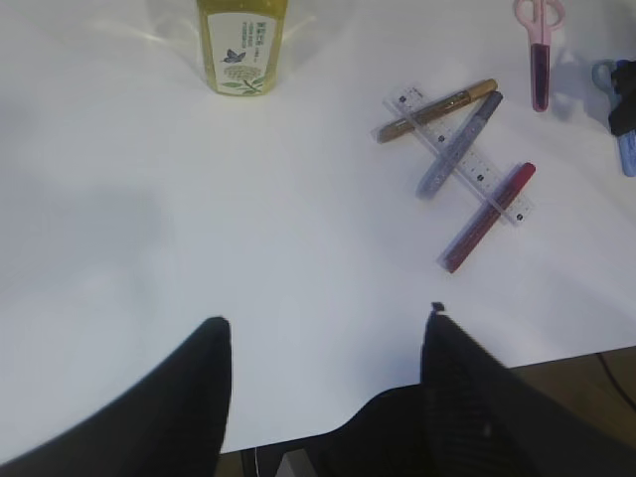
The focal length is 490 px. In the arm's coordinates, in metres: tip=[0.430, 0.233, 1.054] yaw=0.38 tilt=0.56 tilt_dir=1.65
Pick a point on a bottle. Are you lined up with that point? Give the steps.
Bottle: pixel (241, 30)
Spot straight below the gripper: (257, 317)
Gap right in the picture ≈ -0.022 m
Gap up in the picture ≈ 0.187 m
Picture right, in the arm's axes = (cos(yaw), sin(yaw)) = (cos(0.38), sin(0.38)) = (0.929, 0.371)
Picture up, in the arm's axes = (-sin(yaw), cos(yaw)) = (-0.371, 0.929)
Move = gap right × picture right + gap up × picture up = -0.022 × (0.929, 0.371) + 0.187 × (-0.371, 0.929) = (-0.090, 0.166) m
Target = tip + move = (0.430, 0.233) + (-0.090, 0.166) = (0.340, 0.399) m
Length of the move = √((-0.090)² + 0.166²) = 0.189 m
Lined up (within 0.02 m)? 0.189 ≥ 0.02, so no
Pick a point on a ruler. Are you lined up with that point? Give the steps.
Ruler: pixel (404, 101)
Spot straight below the gripper: (257, 317)
Gap right in the picture ≈ 0.127 m
Gap up in the picture ≈ 0.195 m
Picture right, in the arm's axes = (cos(yaw), sin(yaw)) = (cos(0.38), sin(0.38)) = (0.929, 0.371)
Picture up, in the arm's axes = (-sin(yaw), cos(yaw)) = (-0.371, 0.929)
Move = gap right × picture right + gap up × picture up = 0.127 × (0.929, 0.371) + 0.195 × (-0.371, 0.929) = (0.046, 0.228) m
Target = tip + move = (0.430, 0.233) + (0.046, 0.228) = (0.476, 0.461) m
Length of the move = √(0.046² + 0.228²) = 0.233 m
Lined up (within 0.02 m)? 0.233 ≥ 0.02, so no
